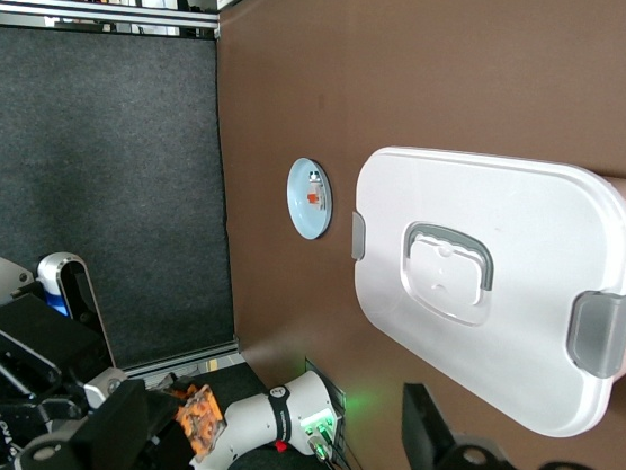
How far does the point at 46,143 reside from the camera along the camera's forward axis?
131.8cm

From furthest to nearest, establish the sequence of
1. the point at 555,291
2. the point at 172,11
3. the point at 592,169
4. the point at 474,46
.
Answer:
the point at 172,11, the point at 474,46, the point at 592,169, the point at 555,291

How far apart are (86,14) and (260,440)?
49.08 inches

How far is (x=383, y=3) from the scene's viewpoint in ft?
2.325

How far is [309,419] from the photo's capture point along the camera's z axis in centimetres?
101.2

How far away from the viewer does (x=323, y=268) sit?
1.005 metres

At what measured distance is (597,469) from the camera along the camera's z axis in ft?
1.640

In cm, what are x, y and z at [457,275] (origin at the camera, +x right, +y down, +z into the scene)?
(14.5, 4.1, 43.9)

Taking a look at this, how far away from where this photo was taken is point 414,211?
481mm

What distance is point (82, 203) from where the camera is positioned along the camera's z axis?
1.400 m

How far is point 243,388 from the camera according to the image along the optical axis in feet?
5.138

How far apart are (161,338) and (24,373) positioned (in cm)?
149.3

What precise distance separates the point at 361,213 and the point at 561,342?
0.279 meters

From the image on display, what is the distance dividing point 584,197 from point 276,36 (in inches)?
35.95

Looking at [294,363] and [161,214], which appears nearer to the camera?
[294,363]

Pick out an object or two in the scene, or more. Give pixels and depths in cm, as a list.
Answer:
- box [484,277]: 41.0 cm
- switch [314,191]: 94.7 cm

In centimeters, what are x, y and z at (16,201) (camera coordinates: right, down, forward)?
(-91.0, -10.3, 131.5)

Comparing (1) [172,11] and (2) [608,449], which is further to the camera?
(1) [172,11]
